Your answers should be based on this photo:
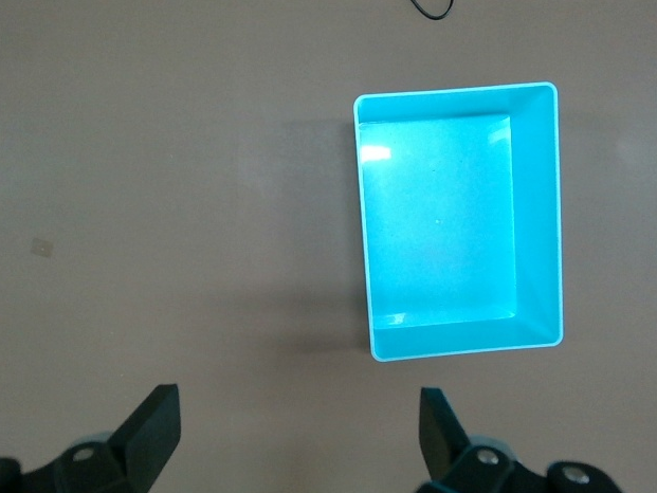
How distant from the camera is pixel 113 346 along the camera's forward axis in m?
0.596

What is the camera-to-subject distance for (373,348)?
0.515 m

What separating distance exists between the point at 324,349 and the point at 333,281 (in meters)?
0.102

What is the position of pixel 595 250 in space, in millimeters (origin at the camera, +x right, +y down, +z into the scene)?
(393, 6, 597)

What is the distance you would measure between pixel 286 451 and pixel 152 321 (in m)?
0.278

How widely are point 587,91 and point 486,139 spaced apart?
0.525ft

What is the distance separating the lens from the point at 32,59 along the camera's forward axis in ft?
1.838

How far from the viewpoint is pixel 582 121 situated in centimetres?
58.1

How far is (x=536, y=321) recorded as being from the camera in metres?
0.555

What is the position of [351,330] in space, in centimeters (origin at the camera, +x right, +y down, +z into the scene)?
(3.4, 12.3, 60.0)

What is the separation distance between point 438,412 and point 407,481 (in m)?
0.590

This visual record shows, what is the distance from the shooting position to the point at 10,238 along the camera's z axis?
22.83 inches

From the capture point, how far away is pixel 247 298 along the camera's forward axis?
0.594m

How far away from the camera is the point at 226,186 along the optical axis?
58.0 centimetres

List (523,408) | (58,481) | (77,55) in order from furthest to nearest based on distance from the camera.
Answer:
(523,408)
(77,55)
(58,481)

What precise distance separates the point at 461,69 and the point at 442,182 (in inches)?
6.28

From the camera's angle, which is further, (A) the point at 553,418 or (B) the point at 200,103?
(A) the point at 553,418

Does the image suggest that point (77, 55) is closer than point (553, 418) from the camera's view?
Yes

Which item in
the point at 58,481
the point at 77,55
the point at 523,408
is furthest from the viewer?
the point at 523,408

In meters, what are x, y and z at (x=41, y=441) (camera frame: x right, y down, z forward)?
(-0.428, 0.292, 0.605)

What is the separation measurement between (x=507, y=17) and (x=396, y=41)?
159 mm

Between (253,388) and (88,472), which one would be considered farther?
(253,388)

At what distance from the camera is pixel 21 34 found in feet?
1.828
